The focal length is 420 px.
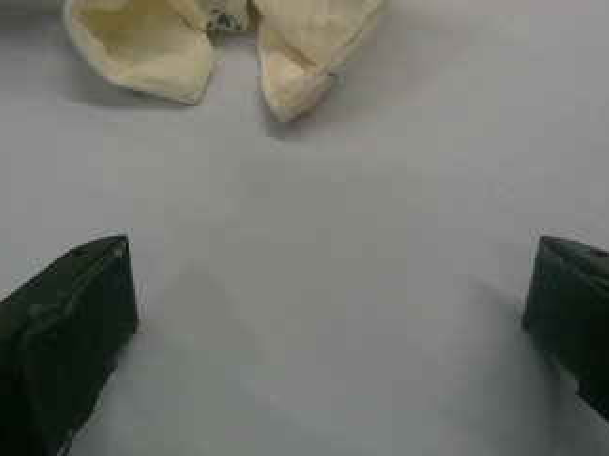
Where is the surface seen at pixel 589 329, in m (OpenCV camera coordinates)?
(0.048, 0.017, 0.071)

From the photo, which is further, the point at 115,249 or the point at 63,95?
the point at 63,95

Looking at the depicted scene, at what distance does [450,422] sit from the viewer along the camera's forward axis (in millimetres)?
94

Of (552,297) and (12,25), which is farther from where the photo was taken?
(12,25)

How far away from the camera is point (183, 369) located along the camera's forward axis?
3.85 inches

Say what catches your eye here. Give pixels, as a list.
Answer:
- cloth [147, 38]

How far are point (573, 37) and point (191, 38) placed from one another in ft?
0.53

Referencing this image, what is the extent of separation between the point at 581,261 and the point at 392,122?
8.8 centimetres

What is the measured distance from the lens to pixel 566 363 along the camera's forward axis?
0.08 meters

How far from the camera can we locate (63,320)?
6.3 cm

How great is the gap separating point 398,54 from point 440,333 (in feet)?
0.39

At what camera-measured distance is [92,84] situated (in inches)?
6.14

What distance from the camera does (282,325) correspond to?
10.5 cm

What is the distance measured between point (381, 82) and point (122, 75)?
3.78 inches

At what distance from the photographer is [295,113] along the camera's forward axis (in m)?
0.14

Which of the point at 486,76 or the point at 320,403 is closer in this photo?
the point at 320,403

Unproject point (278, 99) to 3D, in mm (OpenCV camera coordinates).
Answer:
(-9, -45, 144)

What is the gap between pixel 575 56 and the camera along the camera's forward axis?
0.567ft
